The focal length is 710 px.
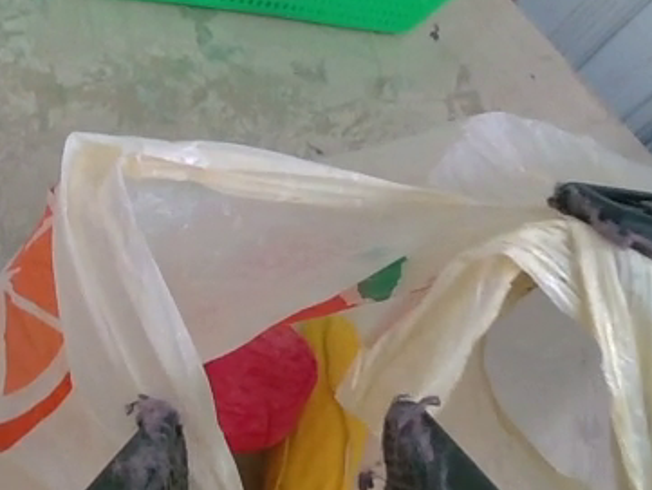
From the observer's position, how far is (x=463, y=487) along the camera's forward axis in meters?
0.071

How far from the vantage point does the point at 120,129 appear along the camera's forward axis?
41.4 cm

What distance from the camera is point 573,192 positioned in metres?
0.112

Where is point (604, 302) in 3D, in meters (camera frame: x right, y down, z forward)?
(0.040, 0.008, 0.105)

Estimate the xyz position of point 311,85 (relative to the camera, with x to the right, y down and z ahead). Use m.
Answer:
(-0.011, -0.117, 0.513)

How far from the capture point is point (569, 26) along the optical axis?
0.762 meters

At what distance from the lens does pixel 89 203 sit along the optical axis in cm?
11.2

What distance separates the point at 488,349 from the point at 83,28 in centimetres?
33.4

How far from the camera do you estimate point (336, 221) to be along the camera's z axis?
0.451 feet

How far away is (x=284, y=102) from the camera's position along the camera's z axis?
491mm

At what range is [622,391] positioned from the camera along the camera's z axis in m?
0.106

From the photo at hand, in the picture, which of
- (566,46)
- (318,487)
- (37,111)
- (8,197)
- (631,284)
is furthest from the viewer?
(566,46)

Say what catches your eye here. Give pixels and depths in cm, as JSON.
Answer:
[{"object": "red fruit", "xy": [260, 387], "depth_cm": 30.5}, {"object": "yellow fruit", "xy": [318, 442], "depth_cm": 31.3}]

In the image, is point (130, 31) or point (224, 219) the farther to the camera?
point (130, 31)

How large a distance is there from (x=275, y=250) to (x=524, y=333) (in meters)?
0.382

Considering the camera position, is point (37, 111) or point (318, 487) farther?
point (37, 111)

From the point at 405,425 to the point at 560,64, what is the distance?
2.265ft

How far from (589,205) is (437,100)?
0.484 m
